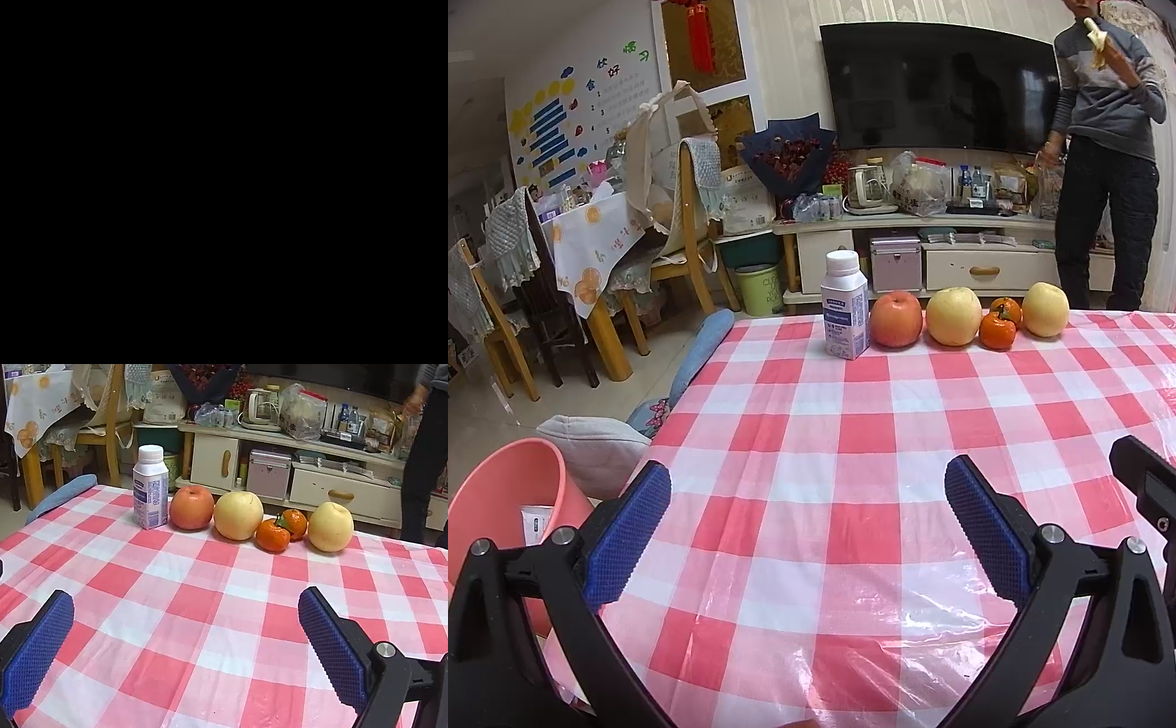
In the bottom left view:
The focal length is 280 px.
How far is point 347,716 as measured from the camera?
0.704 feet

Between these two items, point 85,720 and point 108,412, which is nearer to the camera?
point 85,720

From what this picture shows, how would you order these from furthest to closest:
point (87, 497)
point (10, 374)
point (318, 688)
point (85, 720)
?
point (10, 374)
point (87, 497)
point (318, 688)
point (85, 720)

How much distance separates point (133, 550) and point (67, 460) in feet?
4.749

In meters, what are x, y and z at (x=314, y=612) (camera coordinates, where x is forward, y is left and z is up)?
(0.101, -0.034, -0.025)

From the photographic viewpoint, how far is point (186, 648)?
0.275m

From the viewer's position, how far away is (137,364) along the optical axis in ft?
3.836

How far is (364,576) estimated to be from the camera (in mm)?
404

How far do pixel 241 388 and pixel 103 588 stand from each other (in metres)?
1.465

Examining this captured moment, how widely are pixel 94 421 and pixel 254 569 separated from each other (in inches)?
51.27

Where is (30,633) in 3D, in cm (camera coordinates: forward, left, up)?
(7.1, 6.0, -3.0)

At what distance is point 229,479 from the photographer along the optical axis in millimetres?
1494

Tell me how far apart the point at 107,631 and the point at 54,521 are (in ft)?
0.927

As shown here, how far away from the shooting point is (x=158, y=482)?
16.73 inches

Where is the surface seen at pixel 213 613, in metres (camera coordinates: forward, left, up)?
(0.319, 0.011, -0.078)

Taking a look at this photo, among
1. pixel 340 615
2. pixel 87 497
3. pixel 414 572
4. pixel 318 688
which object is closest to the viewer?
pixel 318 688

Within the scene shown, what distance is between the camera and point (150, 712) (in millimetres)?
207

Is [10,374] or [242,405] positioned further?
[242,405]

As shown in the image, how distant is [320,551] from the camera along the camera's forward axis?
1.489 ft

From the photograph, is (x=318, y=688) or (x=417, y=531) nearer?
(x=318, y=688)

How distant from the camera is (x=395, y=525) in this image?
139.4cm

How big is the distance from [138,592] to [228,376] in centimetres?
140.4

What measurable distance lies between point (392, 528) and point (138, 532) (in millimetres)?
1471
